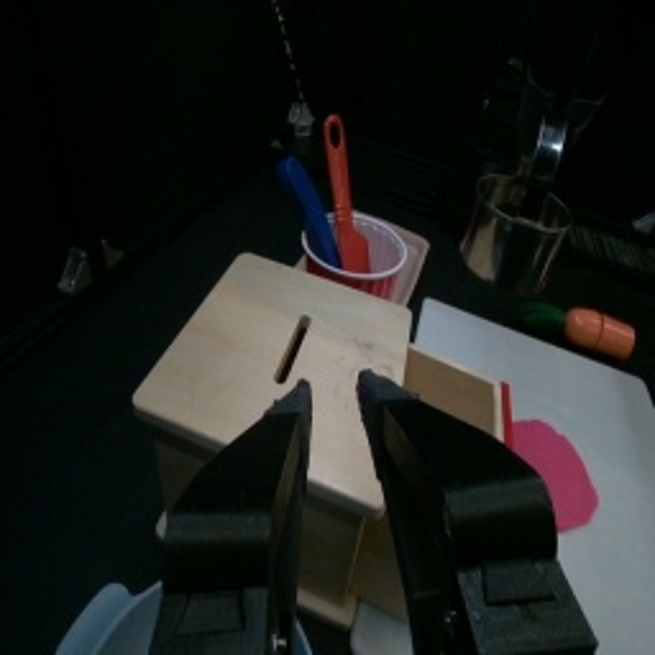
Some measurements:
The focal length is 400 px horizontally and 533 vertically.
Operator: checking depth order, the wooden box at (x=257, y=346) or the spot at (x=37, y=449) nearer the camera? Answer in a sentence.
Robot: Comparing how far the wooden box at (x=257, y=346) and the spot at (x=37, y=449) are from the camera, the nearer is the wooden box at (x=257, y=346).
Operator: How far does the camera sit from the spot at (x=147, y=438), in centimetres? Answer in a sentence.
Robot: Looking through the camera, the spot at (x=147, y=438) is about 33.8 cm away.
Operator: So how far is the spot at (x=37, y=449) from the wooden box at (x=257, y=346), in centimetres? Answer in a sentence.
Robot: The Euclidean distance from the spot at (x=37, y=449) to the wooden box at (x=257, y=346) measures 20.6 cm.
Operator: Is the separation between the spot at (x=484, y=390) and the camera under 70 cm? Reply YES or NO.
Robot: YES
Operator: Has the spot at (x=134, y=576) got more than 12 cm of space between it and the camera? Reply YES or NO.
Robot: YES
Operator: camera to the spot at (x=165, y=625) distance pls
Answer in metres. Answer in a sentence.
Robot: Measured from the camera, the spot at (x=165, y=625) is 0.067 m away.
